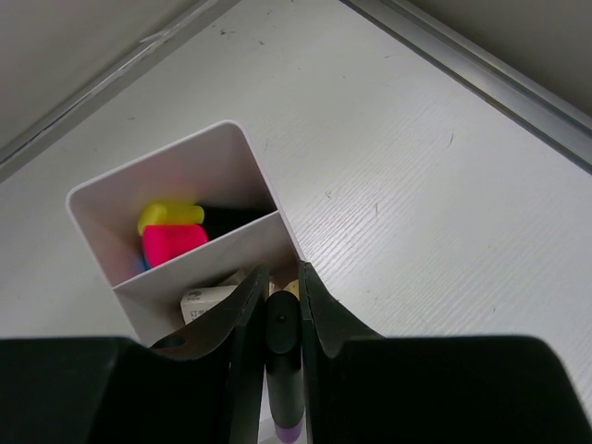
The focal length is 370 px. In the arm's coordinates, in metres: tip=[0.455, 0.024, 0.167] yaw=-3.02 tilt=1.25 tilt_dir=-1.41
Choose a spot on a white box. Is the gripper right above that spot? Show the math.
White box: at (210, 168)
Going straight down, the gripper lands at: (314, 317)
Error right in the picture ≈ -0.048 m
Error up in the picture ≈ 0.069 m
Picture right, in the arm's axes = (cos(yaw), sin(yaw)) = (cos(-3.02), sin(-3.02)) = (-0.993, -0.121)
Picture up, in the arm's axes = (-sin(yaw), cos(yaw)) = (0.121, -0.993)
Move = error right × picture right + error up × picture up = -0.048 × (-0.993, -0.121) + 0.069 × (0.121, -0.993) = (0.056, -0.063) m
Target = tip + move = (0.455, 0.024) + (0.056, -0.063) = (0.511, -0.039) m
Length of the move = √(0.056² + (-0.063)²) = 0.084 m
Lined up (within 0.02 m)? 0.084 ≥ 0.02, so no
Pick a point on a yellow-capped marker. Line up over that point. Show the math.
Yellow-capped marker: at (159, 213)
Going straight down, the gripper lands at: (314, 317)
Error right in the picture ≈ -0.080 m
Error up in the picture ≈ 0.047 m
Picture right, in the arm's axes = (cos(yaw), sin(yaw)) = (cos(-3.02), sin(-3.02)) = (-0.993, -0.121)
Picture up, in the arm's axes = (-sin(yaw), cos(yaw)) = (0.121, -0.993)
Move = error right × picture right + error up × picture up = -0.080 × (-0.993, -0.121) + 0.047 × (0.121, -0.993) = (0.085, -0.037) m
Target = tip + move = (0.455, 0.024) + (0.085, -0.037) = (0.540, -0.013) m
Length of the move = √(0.085² + (-0.037)²) = 0.093 m
Lined up to begin with (within 0.02 m)? 0.093 ≥ 0.02, so no
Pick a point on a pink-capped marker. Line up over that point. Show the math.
Pink-capped marker: at (165, 242)
Going straight down, the gripper lands at: (314, 317)
Error right in the picture ≈ -0.075 m
Error up in the picture ≈ 0.030 m
Picture right, in the arm's axes = (cos(yaw), sin(yaw)) = (cos(-3.02), sin(-3.02)) = (-0.993, -0.121)
Picture up, in the arm's axes = (-sin(yaw), cos(yaw)) = (0.121, -0.993)
Move = error right × picture right + error up × picture up = -0.075 × (-0.993, -0.121) + 0.030 × (0.121, -0.993) = (0.078, -0.021) m
Target = tip + move = (0.455, 0.024) + (0.078, -0.021) = (0.533, 0.003) m
Length of the move = √(0.078² + (-0.021)²) = 0.081 m
Lined up to begin with (within 0.02 m)? 0.081 ≥ 0.02, so no
